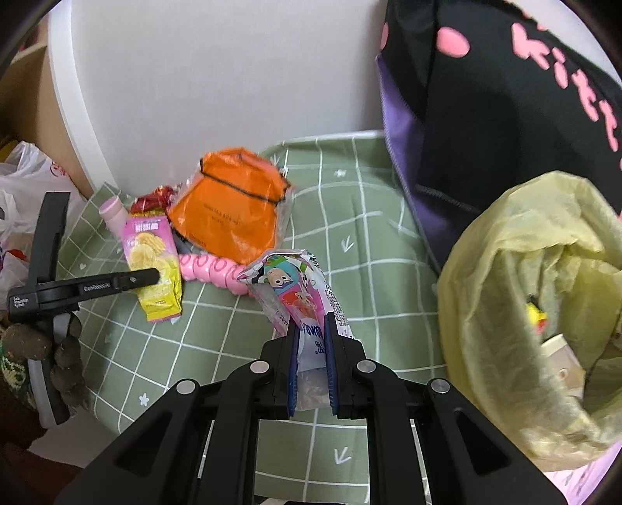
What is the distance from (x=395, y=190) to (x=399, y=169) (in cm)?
2.6

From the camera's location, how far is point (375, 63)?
8.74 inches

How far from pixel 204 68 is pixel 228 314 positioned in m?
0.336

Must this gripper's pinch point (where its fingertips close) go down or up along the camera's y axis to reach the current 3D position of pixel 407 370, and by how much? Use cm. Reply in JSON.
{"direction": "down", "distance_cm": 5.3}

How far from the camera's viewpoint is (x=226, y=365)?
0.191 m

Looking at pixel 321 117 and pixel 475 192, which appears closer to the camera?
pixel 475 192

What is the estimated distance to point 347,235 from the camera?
0.237 m

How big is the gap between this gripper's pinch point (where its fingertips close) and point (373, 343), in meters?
0.092

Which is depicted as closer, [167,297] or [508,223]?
[508,223]

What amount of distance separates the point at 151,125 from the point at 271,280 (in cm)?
39.7

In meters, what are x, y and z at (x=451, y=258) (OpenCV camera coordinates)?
(0.106, -0.003, 0.160)

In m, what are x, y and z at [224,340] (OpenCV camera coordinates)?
(-0.082, 0.075, 0.209)

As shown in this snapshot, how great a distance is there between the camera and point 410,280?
0.653 feet

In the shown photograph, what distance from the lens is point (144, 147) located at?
331 mm

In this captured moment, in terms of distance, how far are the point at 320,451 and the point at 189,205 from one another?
28.4cm

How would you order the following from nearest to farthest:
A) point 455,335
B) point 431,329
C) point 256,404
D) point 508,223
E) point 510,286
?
point 256,404 < point 510,286 < point 508,223 < point 455,335 < point 431,329

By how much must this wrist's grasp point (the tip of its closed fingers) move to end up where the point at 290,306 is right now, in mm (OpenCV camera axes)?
(-11, -14, -12)

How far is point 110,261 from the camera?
0.300 meters

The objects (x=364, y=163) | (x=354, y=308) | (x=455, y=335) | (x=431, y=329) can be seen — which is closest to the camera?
(x=455, y=335)

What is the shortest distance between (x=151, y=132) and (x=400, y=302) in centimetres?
45.8

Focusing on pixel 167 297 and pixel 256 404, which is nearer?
pixel 256 404

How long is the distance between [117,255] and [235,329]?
28.0cm

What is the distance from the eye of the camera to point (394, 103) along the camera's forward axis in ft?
0.694

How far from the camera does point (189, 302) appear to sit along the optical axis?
240mm

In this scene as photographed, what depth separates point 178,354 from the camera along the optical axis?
0.653ft

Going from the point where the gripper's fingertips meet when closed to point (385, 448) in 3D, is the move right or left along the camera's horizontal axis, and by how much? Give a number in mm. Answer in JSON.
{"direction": "right", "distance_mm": 17}

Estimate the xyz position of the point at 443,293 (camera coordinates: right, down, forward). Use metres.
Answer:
(0.097, 0.023, 0.156)
